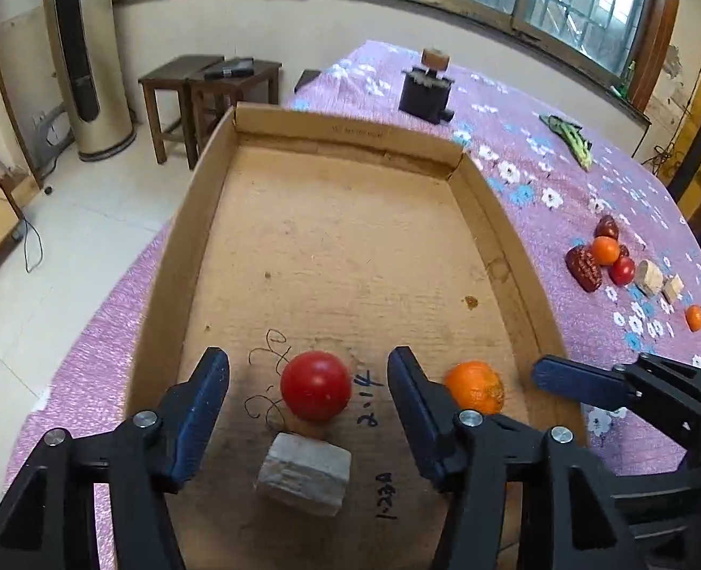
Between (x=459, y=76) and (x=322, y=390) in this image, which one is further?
(x=459, y=76)

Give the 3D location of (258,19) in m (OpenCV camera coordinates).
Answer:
(-0.363, -1.161, 1.058)

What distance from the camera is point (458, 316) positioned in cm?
19.5

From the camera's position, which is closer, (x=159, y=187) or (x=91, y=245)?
(x=91, y=245)

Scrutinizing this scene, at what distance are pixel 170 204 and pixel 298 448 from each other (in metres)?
1.397

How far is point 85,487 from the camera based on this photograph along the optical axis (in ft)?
0.169

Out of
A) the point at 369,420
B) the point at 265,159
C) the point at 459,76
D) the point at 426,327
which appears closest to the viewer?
the point at 369,420

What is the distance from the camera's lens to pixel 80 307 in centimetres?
86.9

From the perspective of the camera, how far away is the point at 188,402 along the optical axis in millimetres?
80

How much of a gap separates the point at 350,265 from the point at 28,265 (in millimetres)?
1502

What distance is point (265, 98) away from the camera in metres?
1.335

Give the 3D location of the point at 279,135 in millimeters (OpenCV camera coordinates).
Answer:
(-55, -120, 243)

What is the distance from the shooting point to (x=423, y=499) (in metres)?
0.127

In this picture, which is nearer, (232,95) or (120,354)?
(120,354)

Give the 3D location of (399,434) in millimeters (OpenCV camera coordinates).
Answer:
(24, 70, 143)

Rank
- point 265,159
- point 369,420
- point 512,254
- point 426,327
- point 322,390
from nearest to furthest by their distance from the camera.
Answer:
point 322,390, point 369,420, point 426,327, point 512,254, point 265,159

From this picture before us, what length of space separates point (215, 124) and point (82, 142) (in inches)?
31.92

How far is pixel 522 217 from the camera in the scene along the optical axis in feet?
0.938

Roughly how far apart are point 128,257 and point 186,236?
3.800 ft

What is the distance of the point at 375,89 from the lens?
15.73 inches

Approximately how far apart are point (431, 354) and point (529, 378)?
0.233 ft

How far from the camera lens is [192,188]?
15.7 cm

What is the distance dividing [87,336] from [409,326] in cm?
18.2
